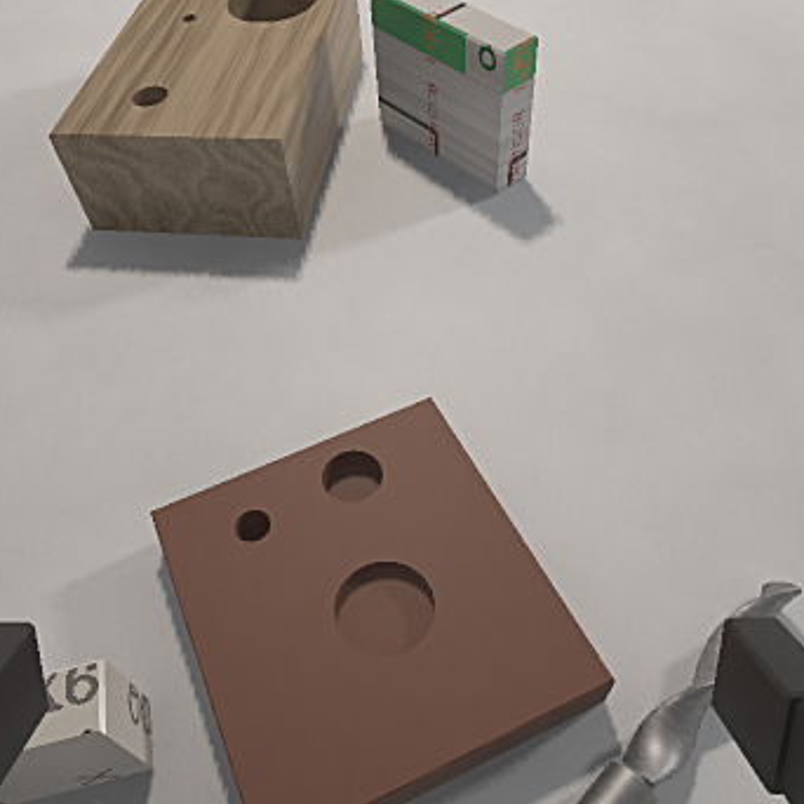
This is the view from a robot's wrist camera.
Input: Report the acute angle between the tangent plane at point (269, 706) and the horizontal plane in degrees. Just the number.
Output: 0
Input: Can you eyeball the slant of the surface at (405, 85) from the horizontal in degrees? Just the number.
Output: 90
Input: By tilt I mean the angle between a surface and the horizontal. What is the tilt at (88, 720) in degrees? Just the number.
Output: 3
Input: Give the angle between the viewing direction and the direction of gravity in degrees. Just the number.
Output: 39
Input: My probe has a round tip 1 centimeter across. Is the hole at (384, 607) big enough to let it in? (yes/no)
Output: Yes
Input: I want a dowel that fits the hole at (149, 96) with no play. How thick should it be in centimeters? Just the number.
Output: 1
